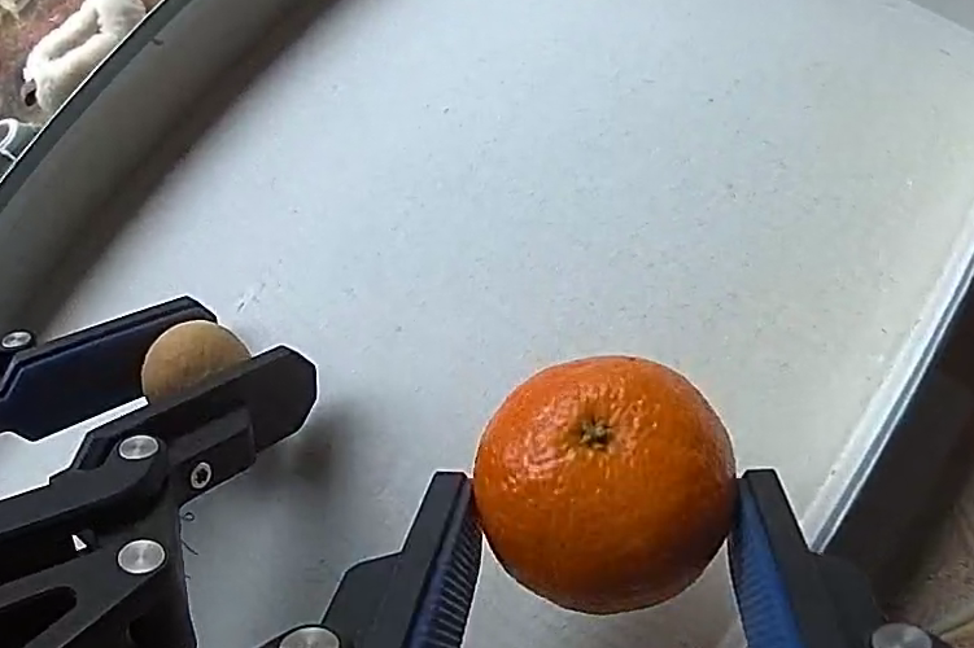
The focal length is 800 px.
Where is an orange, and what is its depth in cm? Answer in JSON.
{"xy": [606, 478], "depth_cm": 10.3}
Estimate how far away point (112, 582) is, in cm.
8.4
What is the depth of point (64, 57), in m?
0.642
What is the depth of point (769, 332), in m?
0.167
